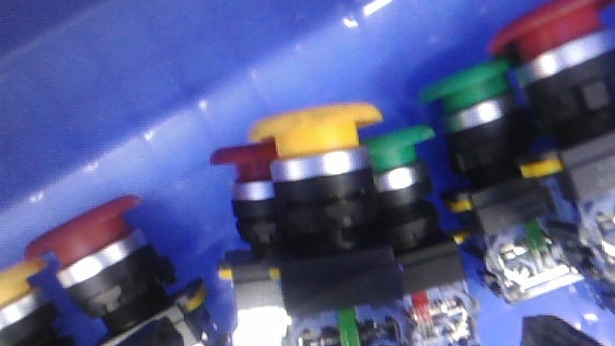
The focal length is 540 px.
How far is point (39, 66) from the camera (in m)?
0.190
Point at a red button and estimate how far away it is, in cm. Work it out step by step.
Pixel: (83, 235)
Endpoints: (77, 217), (94, 251)
Apparent size = √((94 - 77)² + (251 - 217)²) = 38 px
Physical size ≈ 1.1 cm
Distance = focal length · physical size / apparent size = 540 · 1.1 / 38 = 15.6 cm
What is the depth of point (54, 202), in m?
0.195
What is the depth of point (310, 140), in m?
0.144
